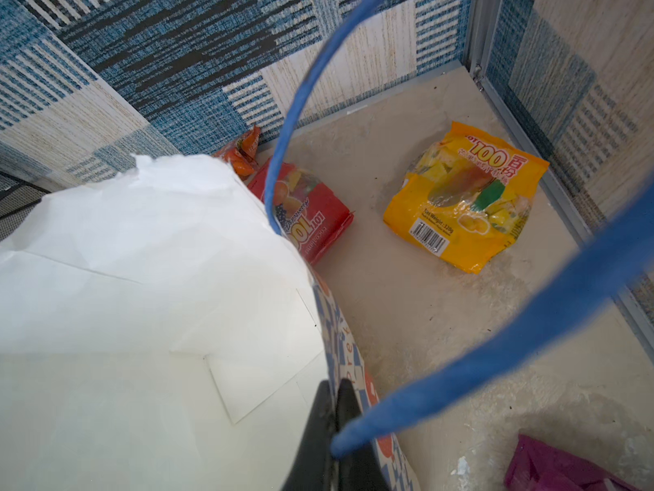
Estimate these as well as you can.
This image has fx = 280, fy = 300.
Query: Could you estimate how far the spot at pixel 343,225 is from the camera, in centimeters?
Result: Approx. 39.0 cm.
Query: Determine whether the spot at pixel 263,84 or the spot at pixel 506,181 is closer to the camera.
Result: The spot at pixel 506,181.
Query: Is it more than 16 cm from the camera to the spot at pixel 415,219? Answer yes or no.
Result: Yes.
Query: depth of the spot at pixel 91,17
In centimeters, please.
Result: Approx. 35.2 cm.
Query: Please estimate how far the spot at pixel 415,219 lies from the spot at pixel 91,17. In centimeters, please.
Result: Approx. 47.0 cm.
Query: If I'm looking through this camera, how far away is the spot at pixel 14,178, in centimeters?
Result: Approx. 47.5 cm.
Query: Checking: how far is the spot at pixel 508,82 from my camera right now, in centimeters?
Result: Approx. 43.7 cm.
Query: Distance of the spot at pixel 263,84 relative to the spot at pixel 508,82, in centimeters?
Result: Approx. 40.3 cm.
